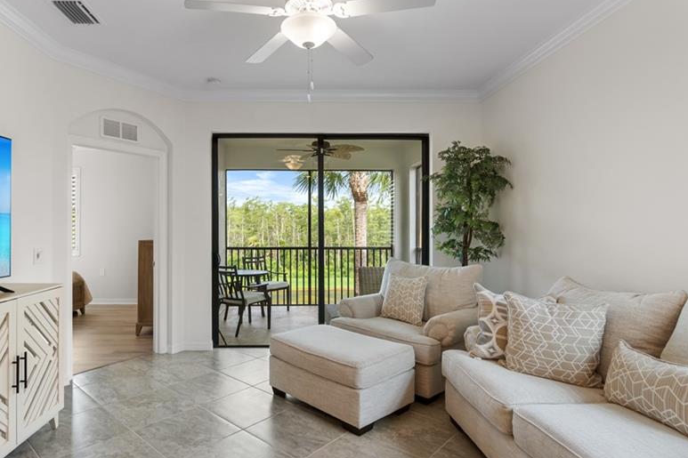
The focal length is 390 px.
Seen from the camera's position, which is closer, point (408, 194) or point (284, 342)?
point (284, 342)

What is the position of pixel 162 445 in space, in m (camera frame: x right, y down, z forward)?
(-1.08, 1.28, 2.16)

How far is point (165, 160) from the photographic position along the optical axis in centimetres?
390

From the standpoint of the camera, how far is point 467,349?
2660 mm

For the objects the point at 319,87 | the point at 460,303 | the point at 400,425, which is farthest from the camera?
the point at 319,87

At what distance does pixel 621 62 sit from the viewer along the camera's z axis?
2661mm

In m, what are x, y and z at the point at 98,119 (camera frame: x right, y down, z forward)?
(-2.22, -0.99, 3.30)

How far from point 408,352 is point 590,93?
2155mm

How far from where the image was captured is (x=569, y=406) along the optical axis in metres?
1.83

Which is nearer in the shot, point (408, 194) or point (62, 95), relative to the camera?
point (62, 95)

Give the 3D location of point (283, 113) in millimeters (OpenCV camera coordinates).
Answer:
(-673, -1234, 4154)

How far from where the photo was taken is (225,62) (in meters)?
3.32

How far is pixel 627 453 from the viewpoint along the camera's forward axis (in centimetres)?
145

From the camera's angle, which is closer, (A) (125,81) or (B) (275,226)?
(A) (125,81)

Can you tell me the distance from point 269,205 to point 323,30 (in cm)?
253

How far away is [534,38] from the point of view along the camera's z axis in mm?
3172

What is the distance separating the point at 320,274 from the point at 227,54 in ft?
7.95

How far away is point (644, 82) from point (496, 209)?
1756mm

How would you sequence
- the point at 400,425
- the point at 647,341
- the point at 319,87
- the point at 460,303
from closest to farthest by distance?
the point at 647,341 < the point at 400,425 < the point at 460,303 < the point at 319,87

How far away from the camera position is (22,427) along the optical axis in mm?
1853

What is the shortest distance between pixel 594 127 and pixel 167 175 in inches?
144

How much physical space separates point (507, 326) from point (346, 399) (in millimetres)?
1068

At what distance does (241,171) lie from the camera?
14.1 ft
